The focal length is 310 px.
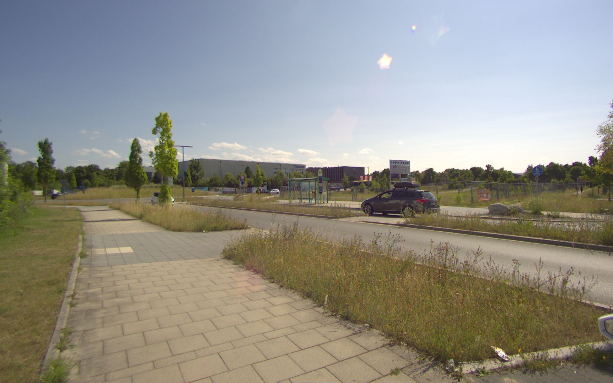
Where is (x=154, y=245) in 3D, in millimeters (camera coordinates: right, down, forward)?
(-4141, 1342, 8418)

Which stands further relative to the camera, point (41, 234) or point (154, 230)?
point (154, 230)

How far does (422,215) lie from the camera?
40.2 ft

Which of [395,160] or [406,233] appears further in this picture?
[395,160]

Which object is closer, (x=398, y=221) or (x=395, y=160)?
(x=398, y=221)

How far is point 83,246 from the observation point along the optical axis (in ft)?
26.8

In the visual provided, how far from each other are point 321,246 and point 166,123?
1508 centimetres

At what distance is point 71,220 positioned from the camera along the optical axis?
14.4 metres

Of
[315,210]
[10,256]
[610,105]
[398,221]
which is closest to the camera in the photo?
[10,256]

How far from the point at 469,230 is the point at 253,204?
16535 millimetres

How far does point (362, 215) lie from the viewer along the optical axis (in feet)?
53.0

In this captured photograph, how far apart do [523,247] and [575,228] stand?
7.01 feet

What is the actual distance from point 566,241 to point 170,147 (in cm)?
1869

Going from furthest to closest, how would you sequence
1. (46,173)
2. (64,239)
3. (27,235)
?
1. (46,173)
2. (27,235)
3. (64,239)

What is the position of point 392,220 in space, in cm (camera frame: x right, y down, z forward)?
(348, 107, 1310)

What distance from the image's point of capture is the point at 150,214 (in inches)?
620

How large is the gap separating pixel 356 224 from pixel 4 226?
1256 centimetres

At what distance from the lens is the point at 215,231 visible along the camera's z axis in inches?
462

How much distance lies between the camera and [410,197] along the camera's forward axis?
53.6 feet

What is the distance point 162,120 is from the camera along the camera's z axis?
1881 centimetres

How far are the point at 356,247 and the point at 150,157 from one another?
16.2 m

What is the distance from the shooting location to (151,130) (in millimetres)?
18728

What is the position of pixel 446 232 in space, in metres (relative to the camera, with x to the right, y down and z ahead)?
(4.41, 1.21, 10.08)
